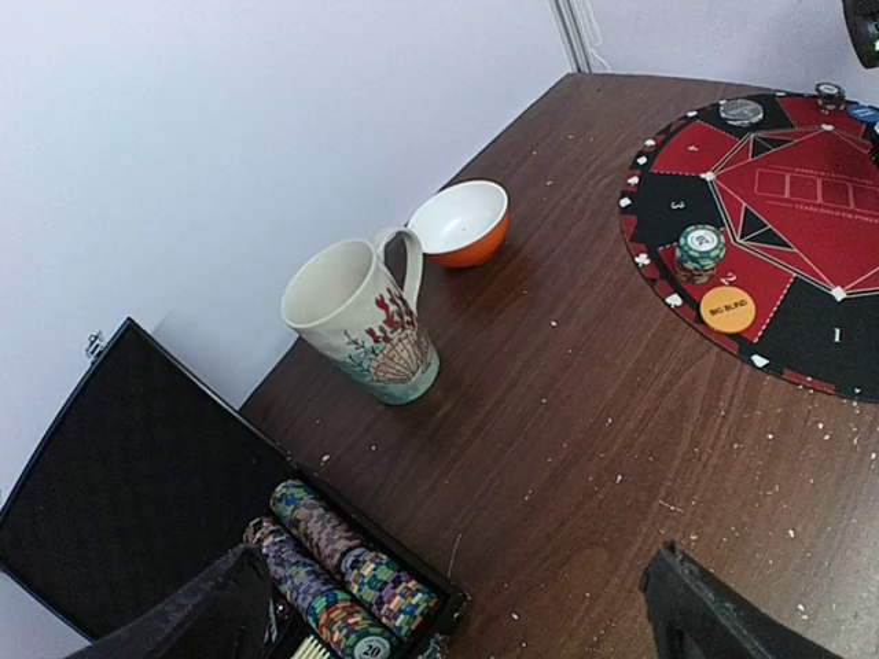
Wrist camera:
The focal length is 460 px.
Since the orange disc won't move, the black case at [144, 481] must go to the right in the image to meet it.
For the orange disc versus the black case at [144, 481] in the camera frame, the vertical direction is up.
